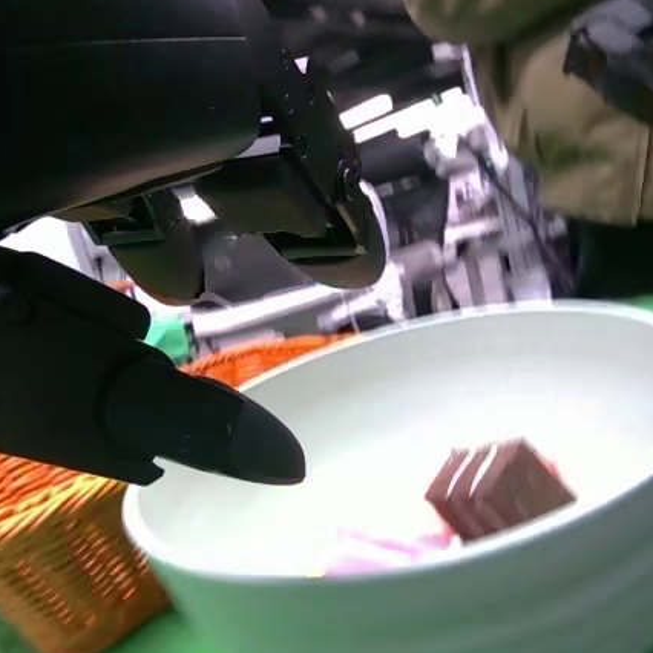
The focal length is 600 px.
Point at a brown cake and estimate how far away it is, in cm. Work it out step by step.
Pixel: (494, 488)
Endpoints: (435, 508), (545, 464)
Span in pixels = √((545 − 435)² + (508 − 464)²) = 118 px
Actual span ≈ 4.0 cm
Depth = focal length × actual span ÷ span in pixels = 600 × 4.0 ÷ 118 = 20.3 cm
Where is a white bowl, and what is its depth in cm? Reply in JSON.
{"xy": [609, 388], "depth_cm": 24.8}
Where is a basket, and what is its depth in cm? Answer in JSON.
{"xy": [29, 531], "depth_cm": 23.3}
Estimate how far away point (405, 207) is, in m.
2.306
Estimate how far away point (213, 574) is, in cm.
15.9
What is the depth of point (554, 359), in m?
0.272
